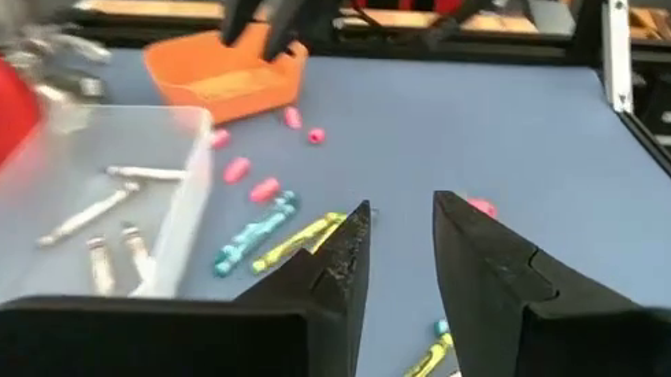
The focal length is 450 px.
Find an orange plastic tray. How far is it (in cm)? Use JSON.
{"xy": [214, 76], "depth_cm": 51.9}
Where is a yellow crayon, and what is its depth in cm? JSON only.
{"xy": [433, 357], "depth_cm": 27.1}
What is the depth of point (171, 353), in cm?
3.5
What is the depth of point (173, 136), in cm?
38.0
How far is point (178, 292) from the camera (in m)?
0.30
